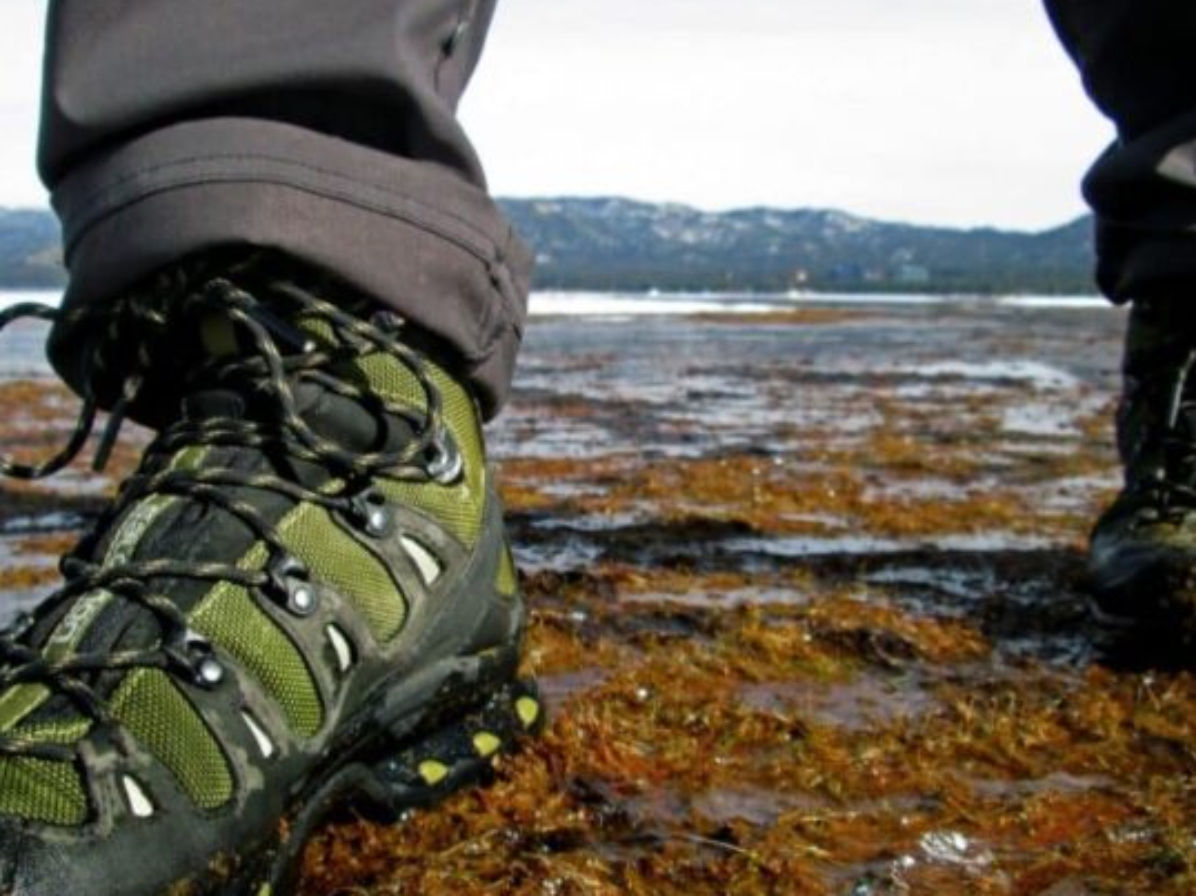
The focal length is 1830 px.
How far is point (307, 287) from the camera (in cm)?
63.5
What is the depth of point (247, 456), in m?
0.609
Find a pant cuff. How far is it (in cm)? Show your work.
Position in the image: (312, 225)
Edges: (67, 176), (525, 279)
Size in the image = sqrt((525 - 67)**2 + (279 - 176)**2) = 469 px
True size ~ 16.1 cm
Distance from the camera = focal length * true size / size in the image = 1830 * 16.1 / 469 = 62.8 cm
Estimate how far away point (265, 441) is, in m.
0.611
